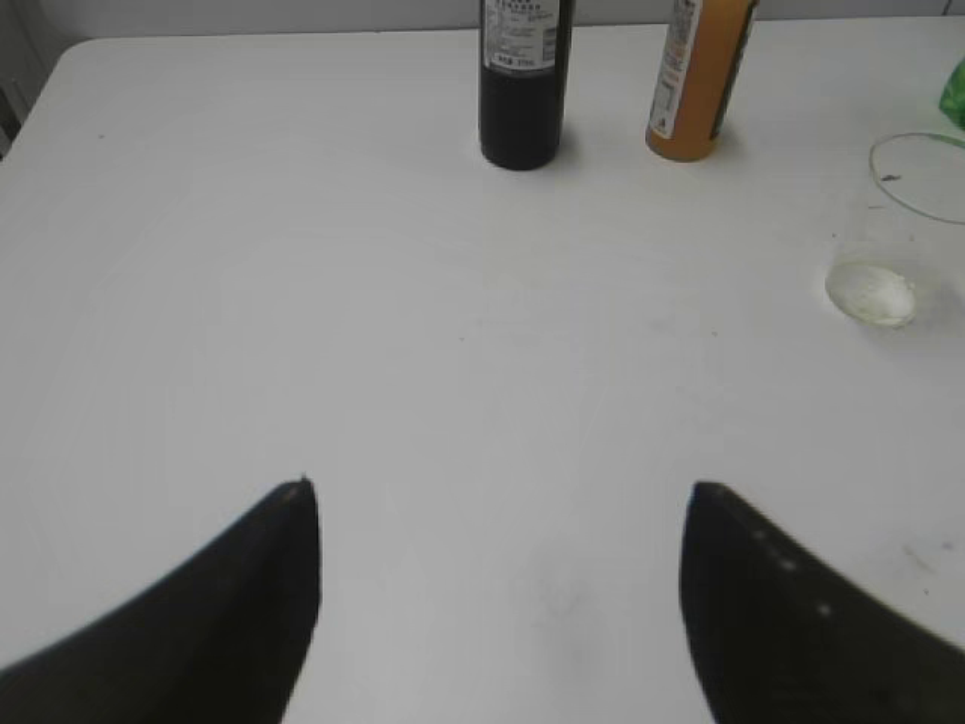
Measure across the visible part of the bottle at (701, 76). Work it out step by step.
Real size ≈ 4.8 cm
Endpoints: (661, 68), (733, 84)
Apparent size = sqrt((733 - 661)^2 + (84 - 68)^2) = 74 px
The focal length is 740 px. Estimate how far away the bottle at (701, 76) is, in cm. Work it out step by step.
Depth = focal length * real size / apparent size = 740 * 4.8 / 74 = 48.0 cm
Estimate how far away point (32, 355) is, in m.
0.405
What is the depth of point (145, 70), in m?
0.593
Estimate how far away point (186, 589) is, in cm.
8.5
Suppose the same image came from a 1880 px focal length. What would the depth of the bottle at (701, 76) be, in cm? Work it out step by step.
Depth = focal length * real size / apparent size = 1880 * 4.8 / 74 = 121.9 cm
